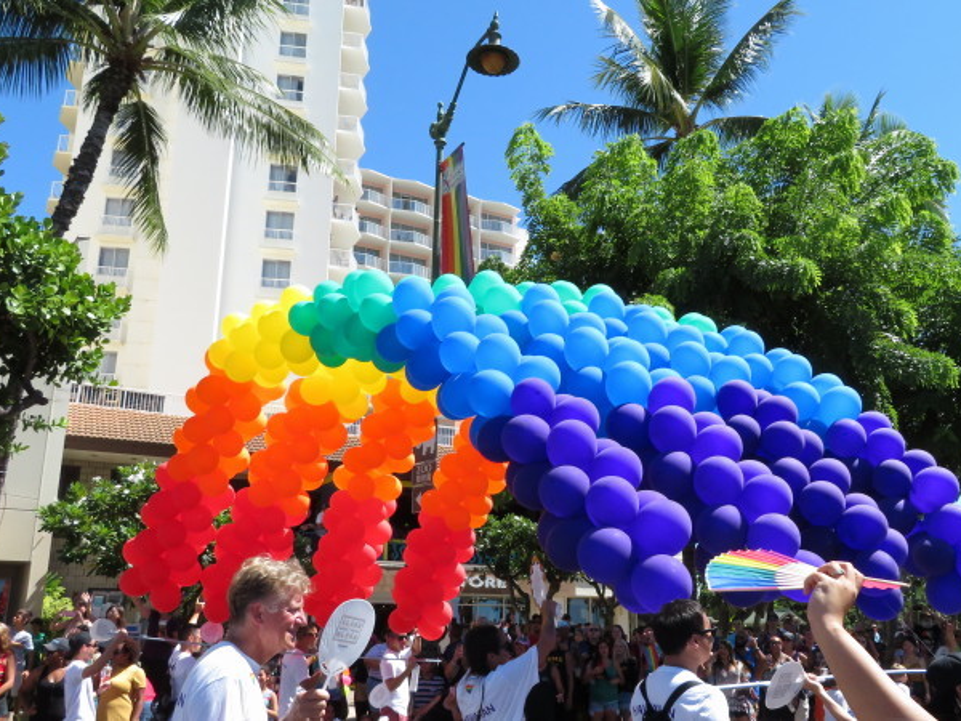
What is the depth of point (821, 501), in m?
6.570
